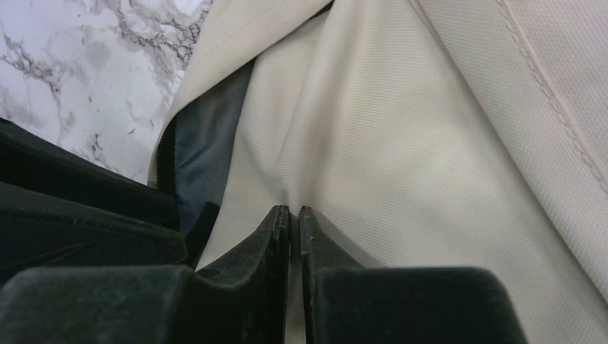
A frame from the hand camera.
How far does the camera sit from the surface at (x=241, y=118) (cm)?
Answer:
Somewhere near 16.0cm.
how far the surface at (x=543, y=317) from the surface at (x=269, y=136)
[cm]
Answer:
Somewhere around 13.4cm.
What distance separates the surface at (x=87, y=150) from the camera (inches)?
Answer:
Close to 9.8in.
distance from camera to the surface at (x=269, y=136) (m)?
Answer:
Approximately 0.153m.
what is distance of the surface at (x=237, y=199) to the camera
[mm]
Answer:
Roughly 165mm from the viewpoint.
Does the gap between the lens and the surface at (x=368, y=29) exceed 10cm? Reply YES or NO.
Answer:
YES
